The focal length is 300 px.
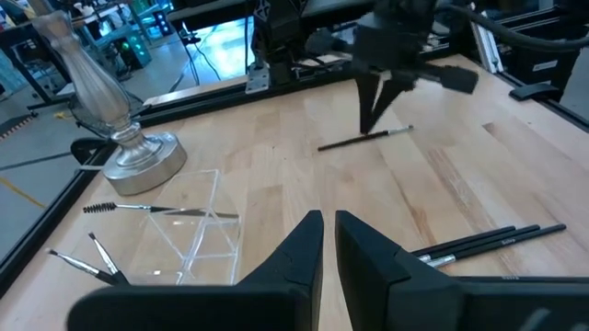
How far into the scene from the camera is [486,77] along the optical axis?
0.502 meters

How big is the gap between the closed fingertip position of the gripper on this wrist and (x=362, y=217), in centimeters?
23.1

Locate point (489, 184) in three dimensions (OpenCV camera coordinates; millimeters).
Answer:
(212, 17, 326)

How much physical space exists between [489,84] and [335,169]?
309 millimetres

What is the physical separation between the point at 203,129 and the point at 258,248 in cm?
33.2

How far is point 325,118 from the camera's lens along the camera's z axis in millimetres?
514

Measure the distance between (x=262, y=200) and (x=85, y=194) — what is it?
1.072 ft

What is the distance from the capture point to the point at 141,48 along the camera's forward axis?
4.273 metres

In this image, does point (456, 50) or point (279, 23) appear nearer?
point (279, 23)

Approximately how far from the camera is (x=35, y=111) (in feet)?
12.166

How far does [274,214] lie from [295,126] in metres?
0.200

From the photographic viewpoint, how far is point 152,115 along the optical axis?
0.651 m

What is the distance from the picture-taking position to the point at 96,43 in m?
3.727

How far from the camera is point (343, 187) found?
37.2 centimetres

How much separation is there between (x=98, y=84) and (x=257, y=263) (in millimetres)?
326

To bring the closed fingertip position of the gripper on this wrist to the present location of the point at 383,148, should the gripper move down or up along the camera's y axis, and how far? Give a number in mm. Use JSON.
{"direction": "up", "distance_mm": 47}

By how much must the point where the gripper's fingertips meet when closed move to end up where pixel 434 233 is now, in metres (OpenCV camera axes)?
(0.126, 0.046, 0.183)

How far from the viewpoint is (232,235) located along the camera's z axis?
0.351m

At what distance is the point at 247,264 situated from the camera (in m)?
0.315

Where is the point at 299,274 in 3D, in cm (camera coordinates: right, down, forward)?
(0.1, 2.2, 6.2)

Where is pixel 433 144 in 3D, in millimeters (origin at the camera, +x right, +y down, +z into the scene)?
(182, -32, 398)

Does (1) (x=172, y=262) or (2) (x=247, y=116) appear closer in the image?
(1) (x=172, y=262)

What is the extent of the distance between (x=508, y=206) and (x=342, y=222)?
28.8 cm

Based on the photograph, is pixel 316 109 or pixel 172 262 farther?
pixel 316 109

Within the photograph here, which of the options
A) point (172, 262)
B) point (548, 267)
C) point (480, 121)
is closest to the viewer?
point (548, 267)

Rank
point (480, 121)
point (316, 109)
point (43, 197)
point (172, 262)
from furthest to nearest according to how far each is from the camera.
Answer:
point (43, 197) → point (316, 109) → point (480, 121) → point (172, 262)

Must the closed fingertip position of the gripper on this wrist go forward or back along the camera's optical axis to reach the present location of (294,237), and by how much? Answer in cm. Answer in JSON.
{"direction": "back", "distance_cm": 2.8}
